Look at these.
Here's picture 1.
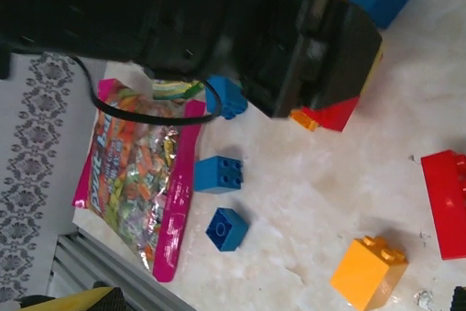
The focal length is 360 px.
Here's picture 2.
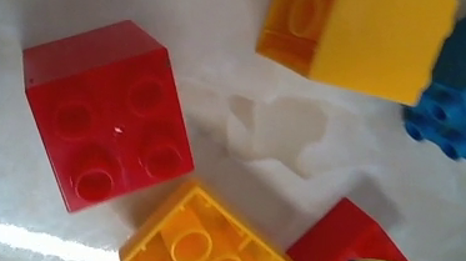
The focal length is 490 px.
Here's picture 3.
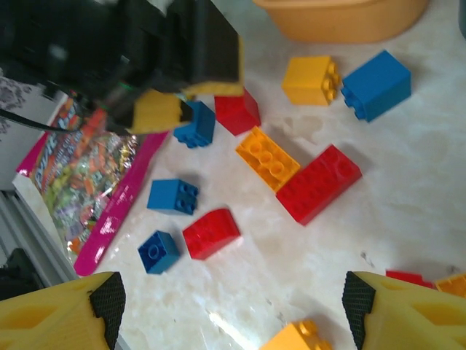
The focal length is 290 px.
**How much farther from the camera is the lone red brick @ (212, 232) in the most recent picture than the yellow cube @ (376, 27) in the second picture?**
0.136 m

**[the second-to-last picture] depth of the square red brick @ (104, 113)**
about 0.106 m

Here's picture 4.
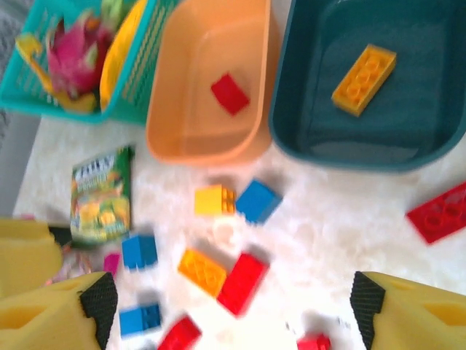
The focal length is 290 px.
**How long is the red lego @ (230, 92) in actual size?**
about 0.048 m

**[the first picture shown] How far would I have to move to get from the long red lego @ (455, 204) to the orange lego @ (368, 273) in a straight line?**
about 0.071 m

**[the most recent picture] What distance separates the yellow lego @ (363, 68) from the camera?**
about 0.303 m

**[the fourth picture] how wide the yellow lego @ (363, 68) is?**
about 0.035 m

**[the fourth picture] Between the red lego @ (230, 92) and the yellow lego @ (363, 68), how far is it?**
about 0.152 m

